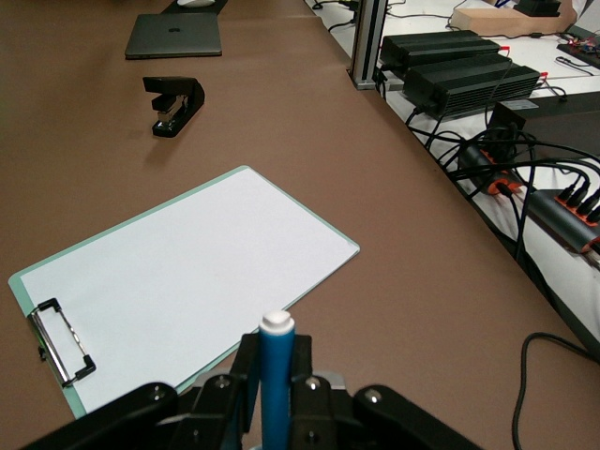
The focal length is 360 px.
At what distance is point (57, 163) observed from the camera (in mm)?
518

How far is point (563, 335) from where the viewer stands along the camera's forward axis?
355 mm

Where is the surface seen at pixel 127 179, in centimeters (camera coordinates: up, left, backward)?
(6.5, 24.2, -49.9)

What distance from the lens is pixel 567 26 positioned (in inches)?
44.31

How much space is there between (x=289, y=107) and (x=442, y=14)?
87.4cm

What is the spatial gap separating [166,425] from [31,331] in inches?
12.30

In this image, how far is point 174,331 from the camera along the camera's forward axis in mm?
337

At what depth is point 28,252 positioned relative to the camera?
398mm

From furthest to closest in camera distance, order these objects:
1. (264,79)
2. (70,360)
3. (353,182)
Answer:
(264,79)
(353,182)
(70,360)

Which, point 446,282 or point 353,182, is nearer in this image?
point 446,282

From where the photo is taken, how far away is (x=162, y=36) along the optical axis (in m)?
0.886

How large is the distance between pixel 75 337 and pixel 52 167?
0.306 m

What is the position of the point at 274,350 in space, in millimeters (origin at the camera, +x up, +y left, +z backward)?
(-50, 11, -148)

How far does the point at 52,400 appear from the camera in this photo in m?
0.291

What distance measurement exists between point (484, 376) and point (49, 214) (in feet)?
1.682

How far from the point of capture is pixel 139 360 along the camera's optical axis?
31.5cm

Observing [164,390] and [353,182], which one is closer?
[164,390]
